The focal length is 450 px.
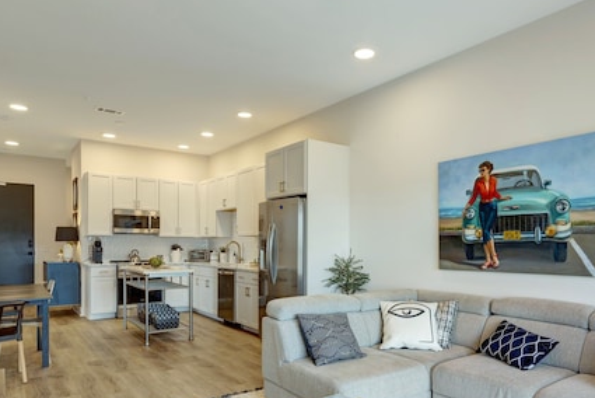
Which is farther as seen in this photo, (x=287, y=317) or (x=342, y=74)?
(x=342, y=74)

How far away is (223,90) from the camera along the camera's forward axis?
482 cm

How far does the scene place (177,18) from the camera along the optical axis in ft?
11.0

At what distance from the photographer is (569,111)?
302 cm

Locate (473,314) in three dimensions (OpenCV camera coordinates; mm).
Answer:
(1356, 887, 3283)

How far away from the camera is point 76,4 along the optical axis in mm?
3223

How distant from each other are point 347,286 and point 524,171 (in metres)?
2.02

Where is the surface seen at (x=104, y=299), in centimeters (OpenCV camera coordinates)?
(-289, 152, 682)

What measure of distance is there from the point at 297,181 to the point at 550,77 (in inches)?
101

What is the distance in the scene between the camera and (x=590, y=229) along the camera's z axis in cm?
282

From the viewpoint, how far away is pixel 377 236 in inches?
177

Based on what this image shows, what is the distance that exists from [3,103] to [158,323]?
10.1 ft

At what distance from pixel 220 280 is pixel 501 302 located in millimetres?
4271

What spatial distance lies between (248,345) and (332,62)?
319cm

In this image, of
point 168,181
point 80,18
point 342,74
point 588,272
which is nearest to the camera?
point 588,272

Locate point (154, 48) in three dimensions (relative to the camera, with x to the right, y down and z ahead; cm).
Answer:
(-115, -121, 385)

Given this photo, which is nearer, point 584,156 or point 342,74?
point 584,156

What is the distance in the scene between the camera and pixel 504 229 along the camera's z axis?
3.34 m

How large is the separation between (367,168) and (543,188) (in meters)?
1.90

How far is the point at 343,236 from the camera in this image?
4.84m

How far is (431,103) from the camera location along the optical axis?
4020mm

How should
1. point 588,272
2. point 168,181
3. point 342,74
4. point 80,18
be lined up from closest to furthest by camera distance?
1. point 588,272
2. point 80,18
3. point 342,74
4. point 168,181

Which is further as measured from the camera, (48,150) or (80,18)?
(48,150)
